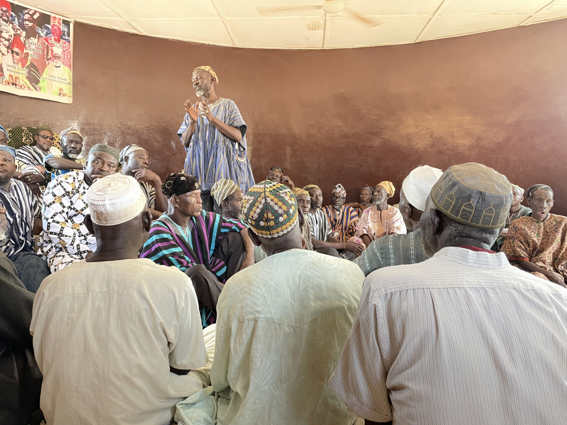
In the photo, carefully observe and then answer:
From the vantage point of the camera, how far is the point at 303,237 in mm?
3551

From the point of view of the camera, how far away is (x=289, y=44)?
293 inches

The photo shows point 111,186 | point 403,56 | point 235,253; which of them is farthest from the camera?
point 403,56

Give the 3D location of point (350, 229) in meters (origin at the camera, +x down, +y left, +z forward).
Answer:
(0.27, -1.07, 6.36)

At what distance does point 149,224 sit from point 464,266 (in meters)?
1.24

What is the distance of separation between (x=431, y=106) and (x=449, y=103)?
12.2 inches

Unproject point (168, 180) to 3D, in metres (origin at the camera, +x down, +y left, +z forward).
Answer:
(-0.27, 0.97, 3.35)

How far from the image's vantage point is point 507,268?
43.2 inches

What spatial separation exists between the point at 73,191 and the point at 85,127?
357 centimetres

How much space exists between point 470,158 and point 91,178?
6368mm

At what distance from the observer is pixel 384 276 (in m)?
1.07

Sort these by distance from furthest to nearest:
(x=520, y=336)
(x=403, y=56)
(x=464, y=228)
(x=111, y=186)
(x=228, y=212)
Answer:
(x=403, y=56), (x=228, y=212), (x=111, y=186), (x=464, y=228), (x=520, y=336)

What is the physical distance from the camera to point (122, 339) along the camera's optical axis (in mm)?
1460

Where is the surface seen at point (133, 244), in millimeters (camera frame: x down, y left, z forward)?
(129, 609, 1617)

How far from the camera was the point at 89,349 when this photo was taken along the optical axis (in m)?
1.45

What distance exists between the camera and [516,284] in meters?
1.04

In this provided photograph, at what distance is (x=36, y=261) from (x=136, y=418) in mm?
2398

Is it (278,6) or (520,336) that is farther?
(278,6)

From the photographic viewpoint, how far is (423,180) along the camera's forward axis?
206 centimetres

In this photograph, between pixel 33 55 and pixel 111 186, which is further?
pixel 33 55

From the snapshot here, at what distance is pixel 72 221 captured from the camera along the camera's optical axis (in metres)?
3.47

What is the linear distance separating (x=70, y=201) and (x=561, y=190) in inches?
283

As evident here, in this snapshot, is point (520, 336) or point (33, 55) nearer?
point (520, 336)
